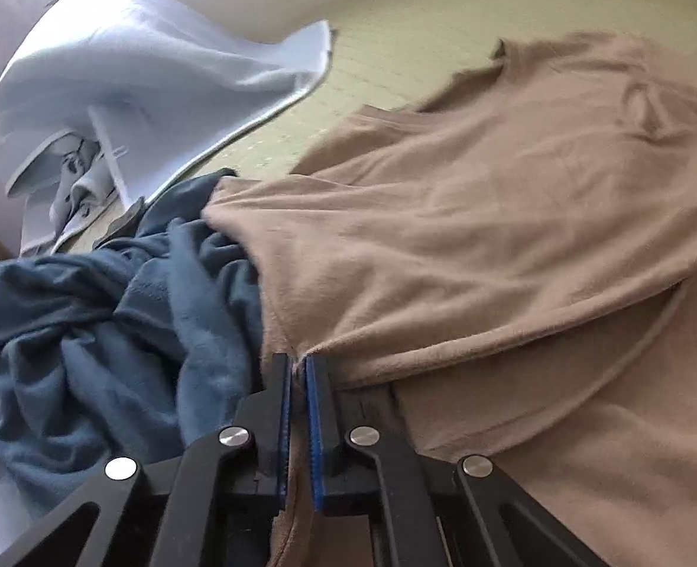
Q1. Distance of the spot at pixel 42,285 from camera < 60 mm? (yes/no)
A1. no

Q2. Distance of the spot at pixel 195,412 from camera < 200 mm? (yes/no)
A2. yes

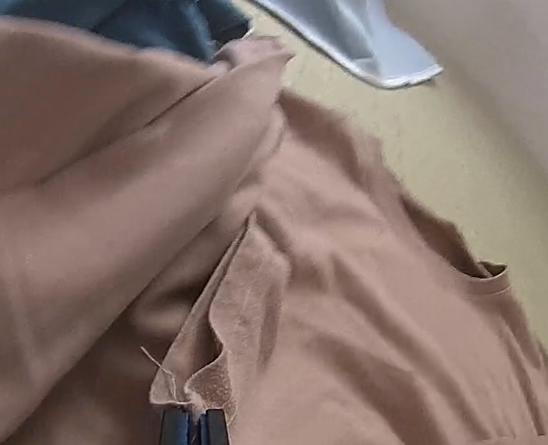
Q3. Distance of the spot at pixel 254,22 from camera < 700 mm? (yes/no)
A3. yes

Q4. Distance of the spot at pixel 170,327 from camera < 90 mm? (yes/no)
A4. no

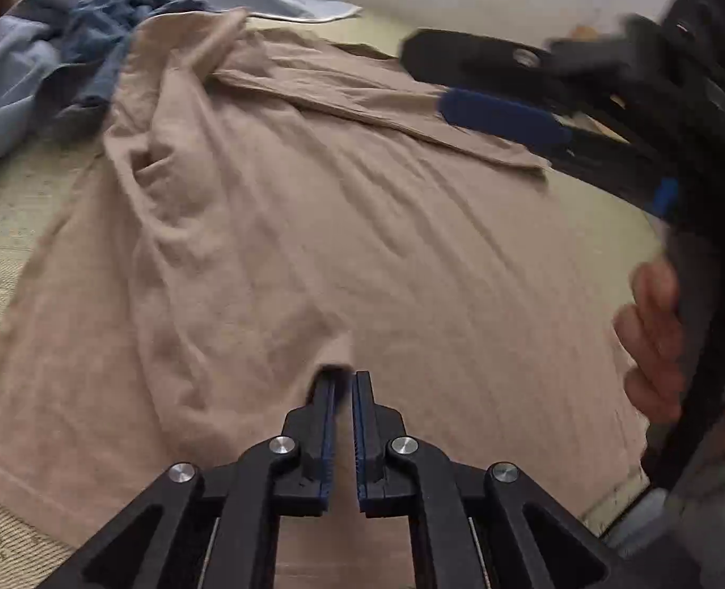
Q5. Distance of the spot at pixel 381,461 from camera < 40 mm? (yes/no)
A5. no

Q6. Distance of the spot at pixel 602,404 from camera < 510 mm? (yes/no)
A6. yes

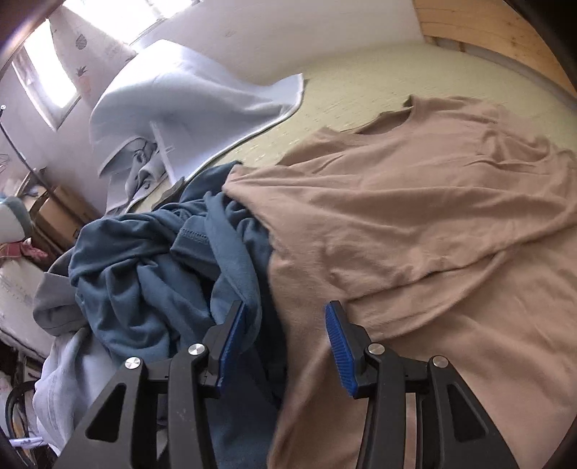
Q7. Distance of the spot at pixel 451,227 from camera < 200 mm? (yes/no)
A7. yes

Q8. Distance of the spot at pixel 360,75 from camera < 270 mm? (yes/no)
A8. no

